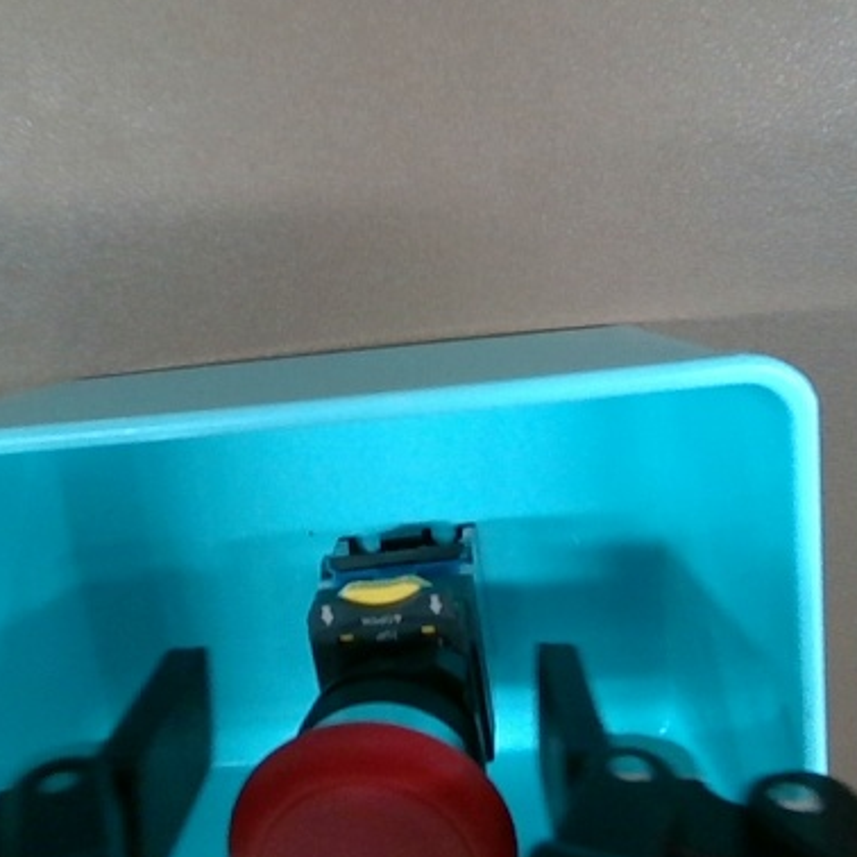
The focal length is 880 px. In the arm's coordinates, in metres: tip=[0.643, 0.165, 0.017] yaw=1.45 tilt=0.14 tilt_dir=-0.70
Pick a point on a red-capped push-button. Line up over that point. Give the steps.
Red-capped push-button: at (375, 828)
Going straight down, the gripper lands at: (390, 621)
Offset right in the image ≈ 0.009 m
Offset up in the image ≈ 0.016 m (as if seen from straight overhead; perspective puts the point's pixel below the landing spot)
Image right, in the arm's axes = (cos(yaw), sin(yaw)) = (cos(1.45), sin(1.45)) = (0.121, 0.993)
Image up, in the arm's axes = (-sin(yaw), cos(yaw)) = (-0.993, 0.121)
Move = offset right × image right + offset up × image up = 0.009 × (0.121, 0.993) + 0.016 × (-0.993, 0.121) = (-0.015, 0.011) m
Target = tip + move = (0.643, 0.165) + (-0.015, 0.011) = (0.628, 0.176) m
Length of the move = √((-0.015)² + 0.011²) = 0.019 m
Lined up to begin with (within 0.02 m)? 0.019 < 0.02, so yes
